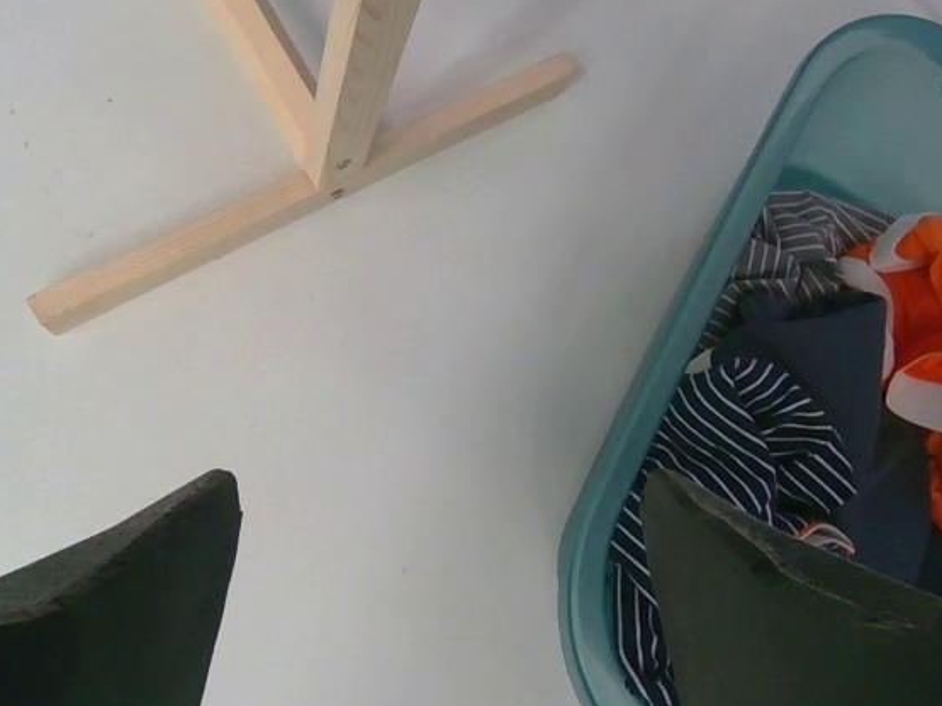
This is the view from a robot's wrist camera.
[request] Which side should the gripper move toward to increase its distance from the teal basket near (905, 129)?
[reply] left
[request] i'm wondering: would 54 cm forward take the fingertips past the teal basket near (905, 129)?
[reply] yes
